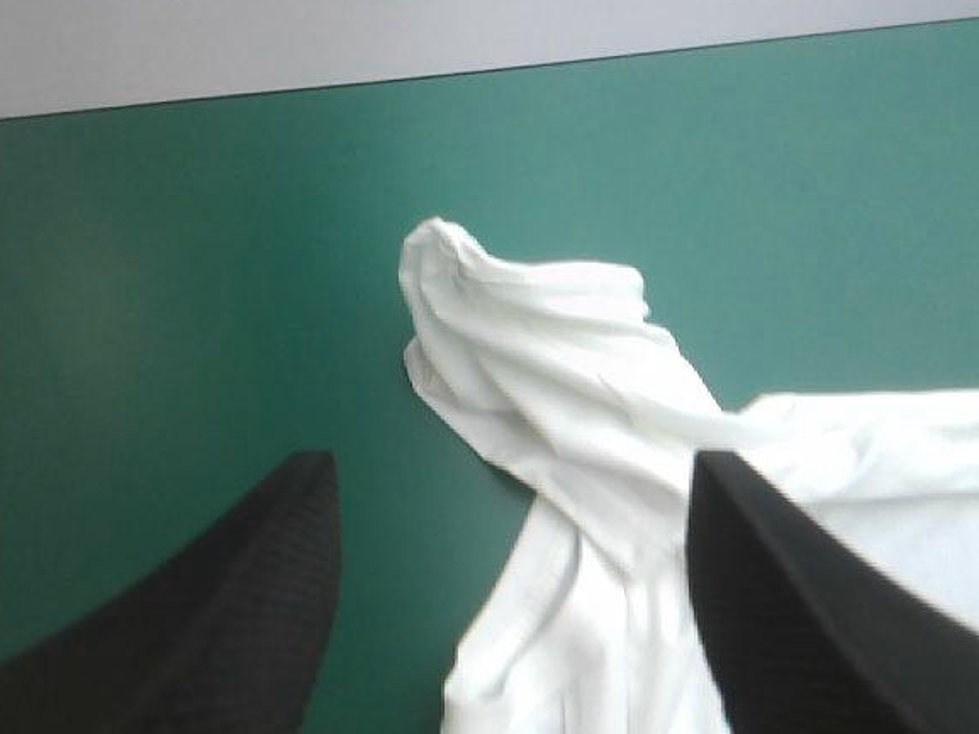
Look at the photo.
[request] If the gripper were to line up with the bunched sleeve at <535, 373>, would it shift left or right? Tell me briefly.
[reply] To grasp the bunched sleeve at <535, 373>, the jaws have to slide right.
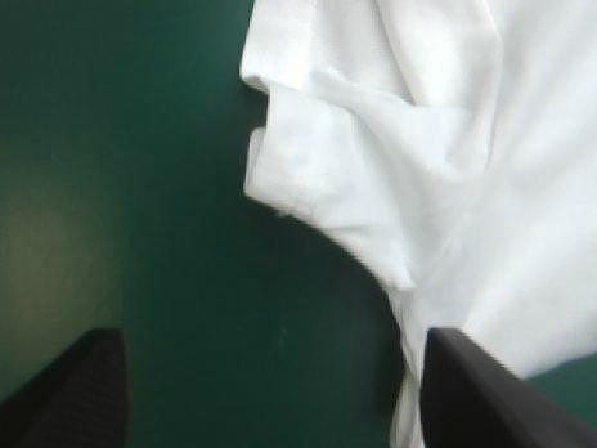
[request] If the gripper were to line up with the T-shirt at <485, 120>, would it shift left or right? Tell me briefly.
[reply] To grasp the T-shirt at <485, 120>, the jaws have to slide right.
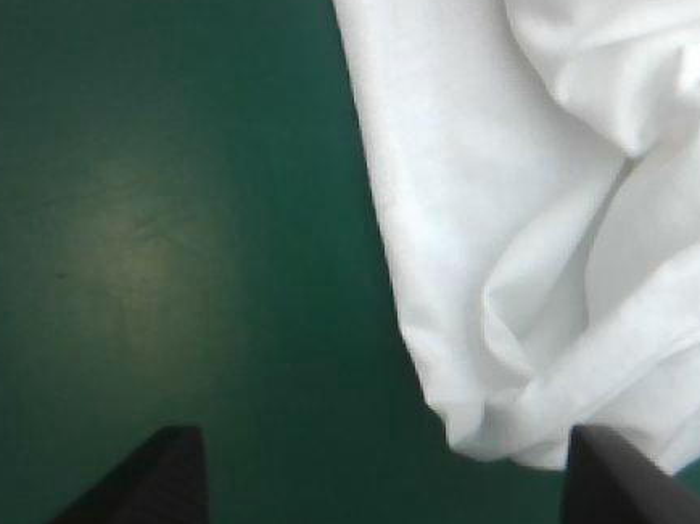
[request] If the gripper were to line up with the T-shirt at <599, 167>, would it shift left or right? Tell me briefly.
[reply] To grasp the T-shirt at <599, 167>, the jaws have to slide right.
